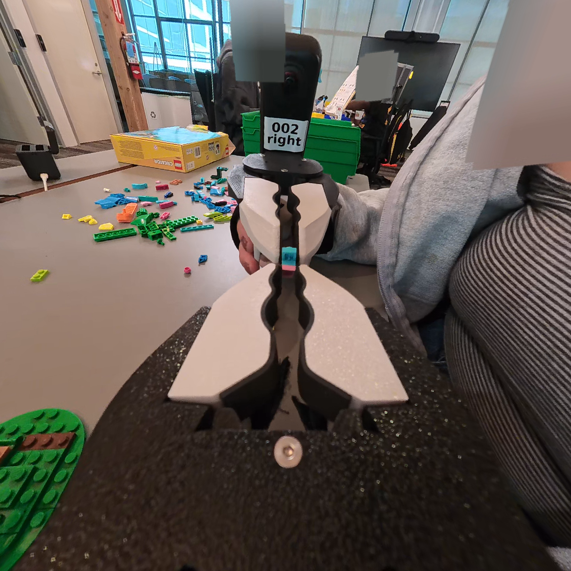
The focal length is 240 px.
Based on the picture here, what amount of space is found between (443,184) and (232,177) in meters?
0.186

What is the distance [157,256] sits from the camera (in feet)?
0.969

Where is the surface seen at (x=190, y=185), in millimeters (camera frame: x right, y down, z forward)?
(-207, -218, 520)

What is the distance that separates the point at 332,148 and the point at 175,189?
37.3cm

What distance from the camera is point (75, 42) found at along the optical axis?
3371 millimetres

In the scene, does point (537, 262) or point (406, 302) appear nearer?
point (537, 262)

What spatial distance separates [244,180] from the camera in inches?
7.44

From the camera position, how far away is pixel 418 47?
165.31 inches

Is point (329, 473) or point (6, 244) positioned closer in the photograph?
point (329, 473)

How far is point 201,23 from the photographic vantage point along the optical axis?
4.435 m

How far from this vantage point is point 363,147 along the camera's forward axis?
2.769 metres

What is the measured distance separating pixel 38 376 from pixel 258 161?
0.764 ft

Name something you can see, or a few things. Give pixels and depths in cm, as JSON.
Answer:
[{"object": "grey table", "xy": [108, 309], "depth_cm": 22.1}, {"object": "yellow box", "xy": [173, 148], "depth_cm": 55.7}, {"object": "pink brick", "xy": [288, 271], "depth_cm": 13.5}]

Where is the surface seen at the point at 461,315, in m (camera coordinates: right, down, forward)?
(0.169, 0.029, 0.230)

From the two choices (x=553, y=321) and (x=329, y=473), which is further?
(x=553, y=321)

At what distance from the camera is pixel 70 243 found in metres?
0.301

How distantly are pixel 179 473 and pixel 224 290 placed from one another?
216mm

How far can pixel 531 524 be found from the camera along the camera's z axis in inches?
7.51
